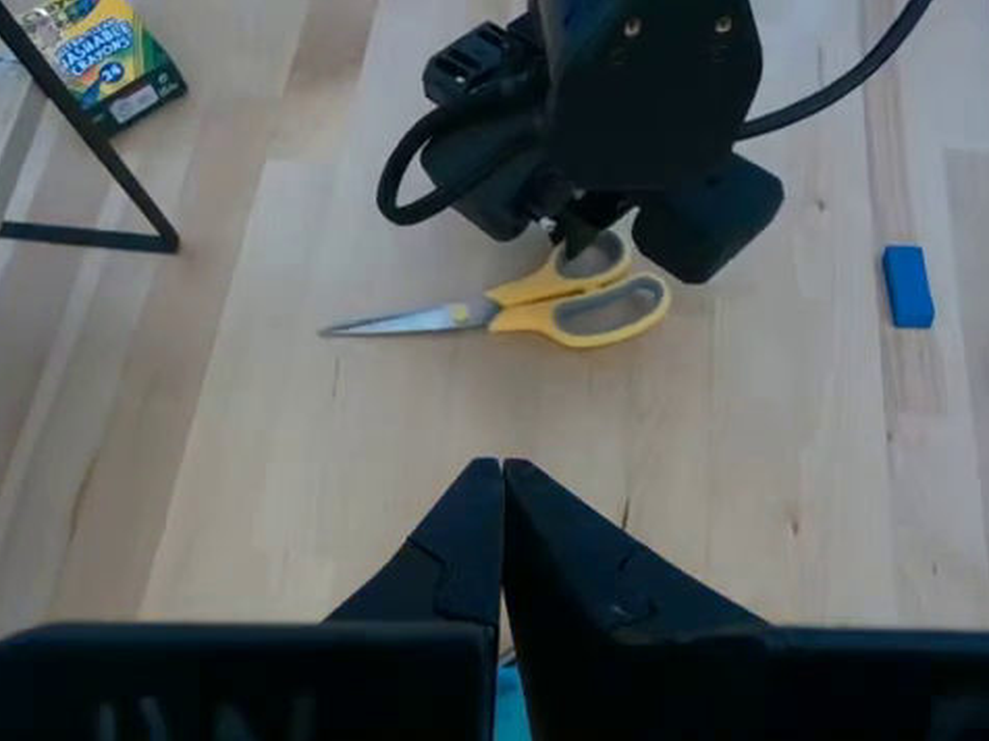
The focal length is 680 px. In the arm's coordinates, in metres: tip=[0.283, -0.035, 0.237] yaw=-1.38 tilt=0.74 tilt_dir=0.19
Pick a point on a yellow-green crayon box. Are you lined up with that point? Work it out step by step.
Yellow-green crayon box: pixel (111, 61)
Where the gripper would land, going straight down: (460, 602)
Gap right in the picture ≈ -0.217 m
Gap up in the picture ≈ 0.322 m
Picture right, in the arm's axes = (cos(yaw), sin(yaw)) = (cos(-1.38), sin(-1.38)) = (0.190, -0.982)
Picture up, in the arm's axes = (-sin(yaw), cos(yaw)) = (0.982, 0.190)
Move = gap right × picture right + gap up × picture up = -0.217 × (0.190, -0.982) + 0.322 × (0.982, 0.190) = (0.275, 0.274) m
Target = tip + move = (0.283, -0.035) + (0.275, 0.274) = (0.558, 0.239) m
Distance to move = √(0.275² + 0.274²) = 0.388 m
Lined up (within 0.02 m)? 0.388 ≥ 0.02, so no
